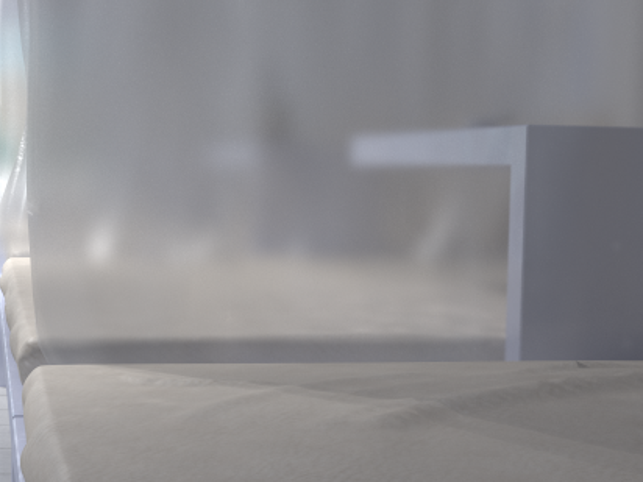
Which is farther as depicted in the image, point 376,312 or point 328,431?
point 376,312

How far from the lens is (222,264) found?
2.07 meters

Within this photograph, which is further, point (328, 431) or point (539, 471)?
point (328, 431)

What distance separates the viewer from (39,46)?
2.00 meters

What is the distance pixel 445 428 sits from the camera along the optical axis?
143cm

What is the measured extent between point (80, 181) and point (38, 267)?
144mm

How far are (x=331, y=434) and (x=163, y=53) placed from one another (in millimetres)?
850

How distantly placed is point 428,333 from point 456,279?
0.30 ft

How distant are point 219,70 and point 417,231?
0.39 m

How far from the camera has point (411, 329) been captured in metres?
2.16

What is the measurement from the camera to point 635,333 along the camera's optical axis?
224cm

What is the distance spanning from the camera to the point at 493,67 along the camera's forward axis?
2176mm

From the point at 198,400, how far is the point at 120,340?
438mm

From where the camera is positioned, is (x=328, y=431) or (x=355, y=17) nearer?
(x=328, y=431)

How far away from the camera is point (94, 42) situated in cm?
203

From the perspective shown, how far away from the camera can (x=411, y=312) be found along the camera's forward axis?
2157mm

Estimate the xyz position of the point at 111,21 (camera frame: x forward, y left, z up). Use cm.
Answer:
(203, 31, 32)

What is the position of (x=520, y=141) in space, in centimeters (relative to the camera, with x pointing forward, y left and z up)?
(219, -31, 16)

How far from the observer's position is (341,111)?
2.08m

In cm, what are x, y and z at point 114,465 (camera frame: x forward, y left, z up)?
(124, 19, -20)

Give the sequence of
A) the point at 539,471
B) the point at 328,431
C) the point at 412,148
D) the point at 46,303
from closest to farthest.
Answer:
the point at 539,471
the point at 328,431
the point at 46,303
the point at 412,148

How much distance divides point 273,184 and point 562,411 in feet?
2.17

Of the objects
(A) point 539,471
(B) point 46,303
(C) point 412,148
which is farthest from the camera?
(C) point 412,148
